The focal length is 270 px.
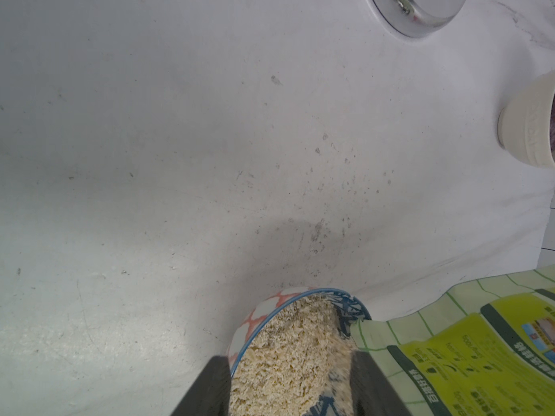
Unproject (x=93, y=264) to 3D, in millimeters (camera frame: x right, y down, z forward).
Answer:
(-102, 30, 149)

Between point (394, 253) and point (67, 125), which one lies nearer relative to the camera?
point (67, 125)

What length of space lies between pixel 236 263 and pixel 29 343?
117 millimetres

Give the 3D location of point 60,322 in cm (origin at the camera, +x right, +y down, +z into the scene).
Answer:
(-11.6, 5.8, 14.4)

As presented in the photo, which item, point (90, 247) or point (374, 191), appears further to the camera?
point (374, 191)

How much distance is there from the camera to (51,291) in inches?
5.56

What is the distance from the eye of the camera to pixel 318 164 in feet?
0.726

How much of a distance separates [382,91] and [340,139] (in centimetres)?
6.6

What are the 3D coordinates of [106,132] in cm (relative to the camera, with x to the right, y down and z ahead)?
(-9.2, -3.8, 14.6)

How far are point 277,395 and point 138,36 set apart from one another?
211 millimetres

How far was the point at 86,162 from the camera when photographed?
143 mm

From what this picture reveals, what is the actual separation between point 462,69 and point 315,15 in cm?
21.1

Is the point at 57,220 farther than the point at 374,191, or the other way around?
the point at 374,191

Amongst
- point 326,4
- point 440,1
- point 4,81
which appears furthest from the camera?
point 440,1

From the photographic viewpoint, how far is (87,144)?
14.3 cm

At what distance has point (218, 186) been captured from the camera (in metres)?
0.181

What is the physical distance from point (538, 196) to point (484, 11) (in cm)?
33.4

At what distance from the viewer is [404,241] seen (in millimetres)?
290

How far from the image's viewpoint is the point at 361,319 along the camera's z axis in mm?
185

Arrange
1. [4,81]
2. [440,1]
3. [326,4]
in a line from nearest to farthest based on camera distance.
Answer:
[4,81]
[326,4]
[440,1]

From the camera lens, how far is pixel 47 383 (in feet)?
0.473

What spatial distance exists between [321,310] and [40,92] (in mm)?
194

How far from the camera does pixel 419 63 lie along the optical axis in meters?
0.270
